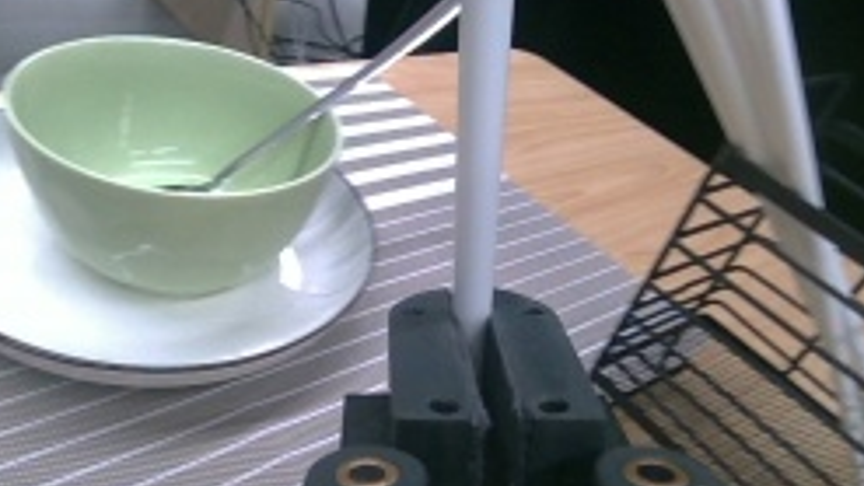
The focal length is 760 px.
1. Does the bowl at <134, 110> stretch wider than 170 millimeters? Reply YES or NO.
NO
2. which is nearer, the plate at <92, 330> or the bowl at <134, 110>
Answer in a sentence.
Looking at the plate at <92, 330> and the bowl at <134, 110>, the camera sits closer to the plate.
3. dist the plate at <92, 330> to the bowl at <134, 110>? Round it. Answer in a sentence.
The actual distance between the plate at <92, 330> and the bowl at <134, 110> is close to 10 centimeters.
